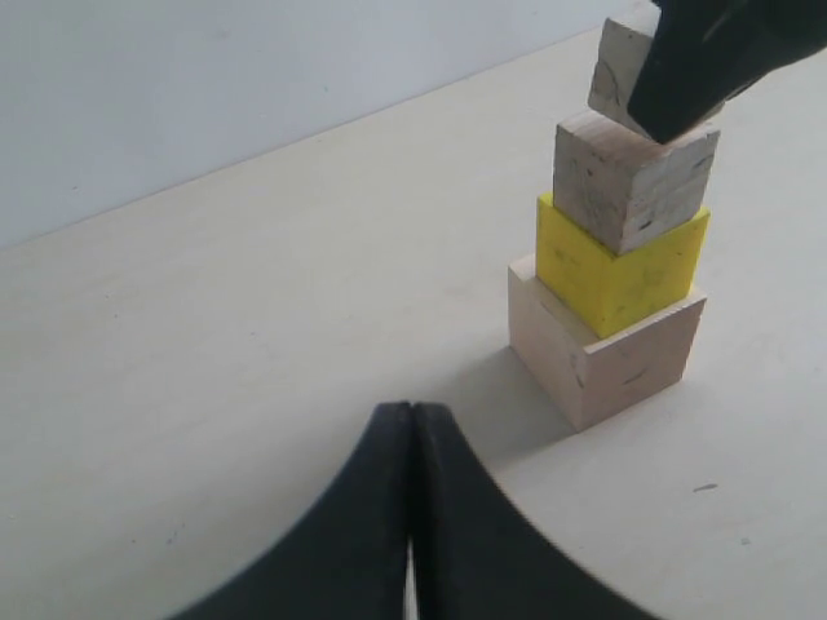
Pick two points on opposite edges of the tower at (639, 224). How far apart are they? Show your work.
Actual size ≈ 8.2 cm
Edge pixels: (544, 194), (702, 244)
Size in pixels = sqrt((702 - 544)^2 + (244 - 194)^2) = 166 px
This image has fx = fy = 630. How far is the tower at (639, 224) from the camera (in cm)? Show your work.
Distance = focal length * actual size / size in pixels = 630 * 8.2 / 166 = 31.1 cm
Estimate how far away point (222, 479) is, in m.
0.397
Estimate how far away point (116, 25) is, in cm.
51.2
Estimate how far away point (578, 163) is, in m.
0.292
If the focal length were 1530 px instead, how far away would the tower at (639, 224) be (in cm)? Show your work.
Distance = focal length * actual size / size in pixels = 1530 * 8.2 / 166 = 75.6 cm
